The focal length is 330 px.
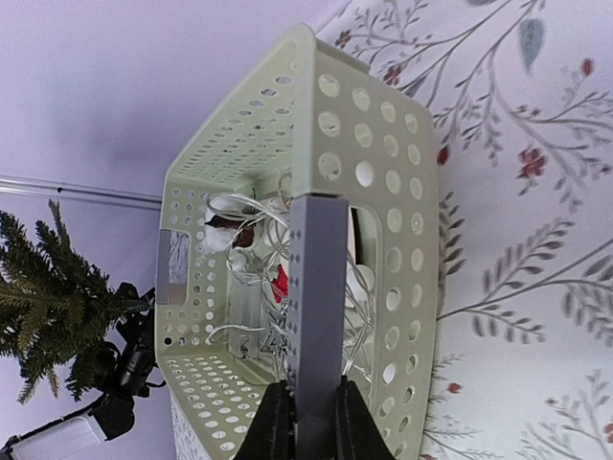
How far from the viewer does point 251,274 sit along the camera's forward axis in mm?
308

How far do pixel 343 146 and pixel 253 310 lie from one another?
23.4 cm

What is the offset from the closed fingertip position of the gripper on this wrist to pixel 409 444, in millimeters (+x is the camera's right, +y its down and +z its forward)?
(48, 52, 36)

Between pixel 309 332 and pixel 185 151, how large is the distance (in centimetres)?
21.2

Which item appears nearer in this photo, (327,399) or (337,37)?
(327,399)

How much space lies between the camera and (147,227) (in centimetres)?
73.2

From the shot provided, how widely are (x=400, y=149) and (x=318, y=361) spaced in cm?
8.3

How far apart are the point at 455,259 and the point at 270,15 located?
278mm

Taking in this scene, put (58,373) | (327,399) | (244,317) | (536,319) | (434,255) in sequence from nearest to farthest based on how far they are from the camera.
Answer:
1. (327,399)
2. (536,319)
3. (434,255)
4. (244,317)
5. (58,373)

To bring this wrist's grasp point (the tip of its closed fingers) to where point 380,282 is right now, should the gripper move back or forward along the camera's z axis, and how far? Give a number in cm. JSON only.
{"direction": "forward", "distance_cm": 2.0}

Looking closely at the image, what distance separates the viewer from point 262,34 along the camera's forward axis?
297 millimetres

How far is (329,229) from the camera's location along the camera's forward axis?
0.294 ft

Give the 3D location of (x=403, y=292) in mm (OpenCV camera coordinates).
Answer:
(37, 25, 122)

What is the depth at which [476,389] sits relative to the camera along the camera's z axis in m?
0.121

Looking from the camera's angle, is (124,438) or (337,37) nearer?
(337,37)

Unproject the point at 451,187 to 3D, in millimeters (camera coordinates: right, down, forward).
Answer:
(70, -20, 148)

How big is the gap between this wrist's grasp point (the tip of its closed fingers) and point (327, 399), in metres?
0.012

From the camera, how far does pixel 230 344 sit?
33.5 cm

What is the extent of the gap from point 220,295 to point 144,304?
0.623ft

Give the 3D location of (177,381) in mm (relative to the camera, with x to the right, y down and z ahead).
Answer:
(-112, 131, 243)

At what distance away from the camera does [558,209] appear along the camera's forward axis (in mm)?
103

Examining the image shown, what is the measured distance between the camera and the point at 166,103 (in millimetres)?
396

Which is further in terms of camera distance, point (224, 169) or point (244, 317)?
point (244, 317)

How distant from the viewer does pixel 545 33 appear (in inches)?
4.08

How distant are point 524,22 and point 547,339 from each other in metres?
0.145

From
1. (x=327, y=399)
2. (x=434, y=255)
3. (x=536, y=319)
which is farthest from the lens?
(x=434, y=255)

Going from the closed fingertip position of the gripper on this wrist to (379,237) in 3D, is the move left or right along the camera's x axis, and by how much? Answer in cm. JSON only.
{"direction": "right", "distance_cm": 2.4}
